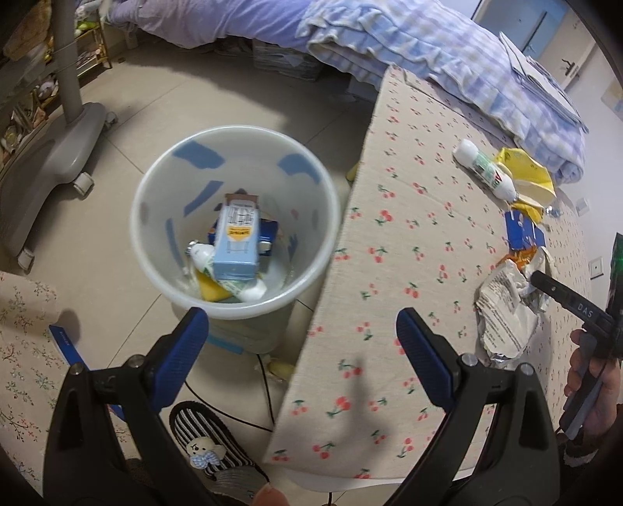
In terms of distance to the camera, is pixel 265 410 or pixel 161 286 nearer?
pixel 161 286

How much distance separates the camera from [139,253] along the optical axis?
15.5 cm

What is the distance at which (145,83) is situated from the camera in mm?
675

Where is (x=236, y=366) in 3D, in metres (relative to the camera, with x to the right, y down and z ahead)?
(-0.124, 0.230, 0.402)

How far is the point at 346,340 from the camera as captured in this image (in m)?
0.16

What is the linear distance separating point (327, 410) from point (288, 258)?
247 mm

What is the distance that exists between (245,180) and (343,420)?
0.916 ft

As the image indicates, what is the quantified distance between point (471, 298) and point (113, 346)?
0.62m

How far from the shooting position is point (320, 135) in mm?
657

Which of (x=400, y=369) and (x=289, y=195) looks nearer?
(x=400, y=369)

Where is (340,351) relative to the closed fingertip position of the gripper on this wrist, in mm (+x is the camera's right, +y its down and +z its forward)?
(27, 39, 23)

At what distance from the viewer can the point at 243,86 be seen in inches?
27.78

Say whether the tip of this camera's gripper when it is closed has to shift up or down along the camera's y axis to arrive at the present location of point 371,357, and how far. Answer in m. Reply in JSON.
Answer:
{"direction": "down", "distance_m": 0.047}

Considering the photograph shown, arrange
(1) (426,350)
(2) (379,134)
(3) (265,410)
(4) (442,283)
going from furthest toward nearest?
(3) (265,410), (2) (379,134), (4) (442,283), (1) (426,350)

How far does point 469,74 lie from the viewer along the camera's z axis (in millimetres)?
264

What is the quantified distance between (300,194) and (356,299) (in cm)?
13.9

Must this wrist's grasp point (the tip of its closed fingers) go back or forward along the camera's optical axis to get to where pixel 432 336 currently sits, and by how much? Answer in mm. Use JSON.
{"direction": "back", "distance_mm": 49}

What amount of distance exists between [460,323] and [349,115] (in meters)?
0.75

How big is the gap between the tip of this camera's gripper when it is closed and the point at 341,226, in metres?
0.09

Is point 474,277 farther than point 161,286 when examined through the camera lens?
Yes

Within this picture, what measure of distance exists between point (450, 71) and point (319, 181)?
0.35m

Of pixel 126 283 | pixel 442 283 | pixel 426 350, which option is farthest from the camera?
pixel 126 283

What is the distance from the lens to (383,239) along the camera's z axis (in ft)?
0.63

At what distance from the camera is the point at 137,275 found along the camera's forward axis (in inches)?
16.91

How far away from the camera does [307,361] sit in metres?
0.15

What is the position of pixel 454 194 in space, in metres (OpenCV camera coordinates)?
(0.176, -0.059, 0.233)

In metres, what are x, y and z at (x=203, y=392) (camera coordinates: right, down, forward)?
(-0.188, 0.284, 0.369)
